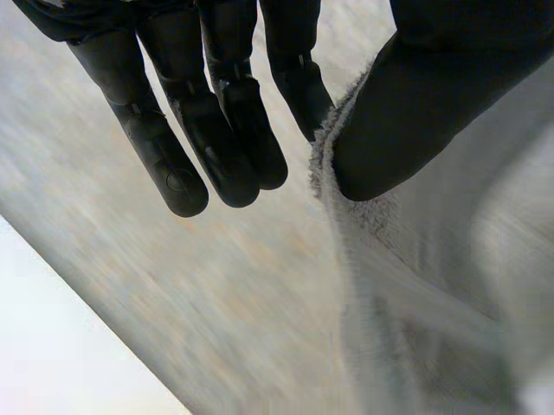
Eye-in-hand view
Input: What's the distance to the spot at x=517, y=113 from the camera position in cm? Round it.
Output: 54 cm
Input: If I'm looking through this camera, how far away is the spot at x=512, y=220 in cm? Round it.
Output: 53 cm
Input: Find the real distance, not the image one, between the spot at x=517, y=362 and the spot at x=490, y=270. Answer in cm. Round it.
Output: 14 cm
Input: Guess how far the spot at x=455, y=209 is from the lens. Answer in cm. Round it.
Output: 54 cm
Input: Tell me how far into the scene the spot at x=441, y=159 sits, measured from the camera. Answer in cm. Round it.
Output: 53 cm
